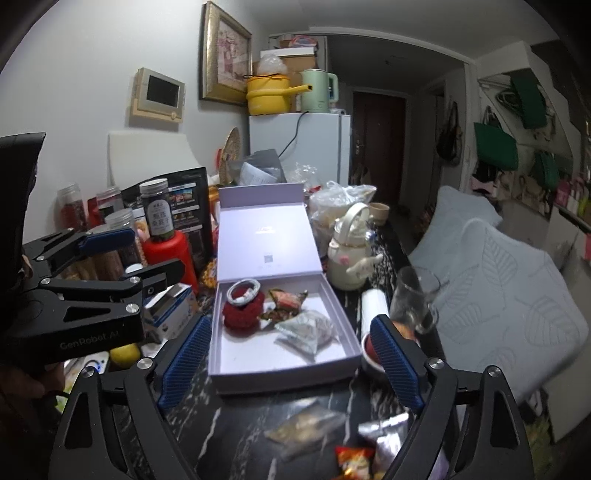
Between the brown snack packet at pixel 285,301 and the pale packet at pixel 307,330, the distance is 3.0 inches.
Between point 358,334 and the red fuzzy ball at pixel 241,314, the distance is 8.5 inches.
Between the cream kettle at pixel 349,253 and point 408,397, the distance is 15.7 inches.
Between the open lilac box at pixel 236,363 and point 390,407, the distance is 10.0 inches.
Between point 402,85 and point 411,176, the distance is 58.3 inches.
